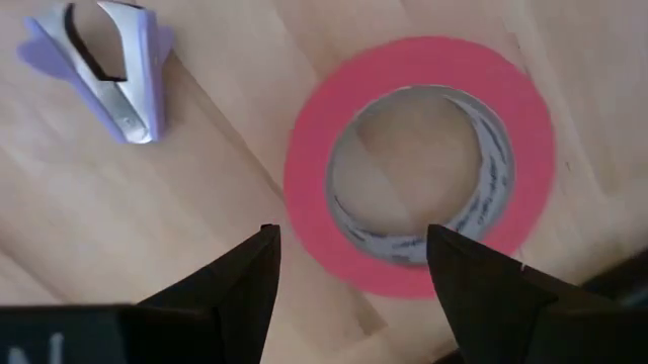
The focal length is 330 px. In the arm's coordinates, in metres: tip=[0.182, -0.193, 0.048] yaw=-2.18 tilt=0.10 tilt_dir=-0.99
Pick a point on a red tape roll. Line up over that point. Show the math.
Red tape roll: at (437, 61)
Going straight down, the gripper lands at: (342, 193)
Error right in the image ~ 0.034 m
Error up in the image ~ 0.060 m
Image right, in the arm's axes = (cos(yaw), sin(yaw)) = (cos(-2.18), sin(-2.18)) = (-0.572, -0.820)
Image up, in the arm's axes = (-sin(yaw), cos(yaw)) = (0.820, -0.572)
Move = error right * image right + error up * image up = 0.034 * (-0.572, -0.820) + 0.060 * (0.820, -0.572) = (0.030, -0.062) m
Goal = tip + move = (0.182, -0.193) + (0.030, -0.062) = (0.212, -0.255) m
Length of the move = sqrt(0.030**2 + (-0.062)**2) = 0.069 m
Already lined up (within 0.02 m)? 0.069 >= 0.02, so no
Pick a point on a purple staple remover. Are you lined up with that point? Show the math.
Purple staple remover: at (125, 101)
Going straight down, the gripper lands at: (342, 193)
Error right in the image ~ -0.091 m
Error up in the image ~ 0.045 m
Image right, in the arm's axes = (cos(yaw), sin(yaw)) = (cos(-2.18), sin(-2.18)) = (-0.572, -0.820)
Image up, in the arm's axes = (-sin(yaw), cos(yaw)) = (0.820, -0.572)
Move = error right * image right + error up * image up = -0.091 * (-0.572, -0.820) + 0.045 * (0.820, -0.572) = (0.089, 0.049) m
Goal = tip + move = (0.182, -0.193) + (0.089, 0.049) = (0.271, -0.144) m
Length of the move = sqrt(0.089**2 + 0.049**2) = 0.102 m
Lined up (within 0.02 m)? 0.102 >= 0.02, so no
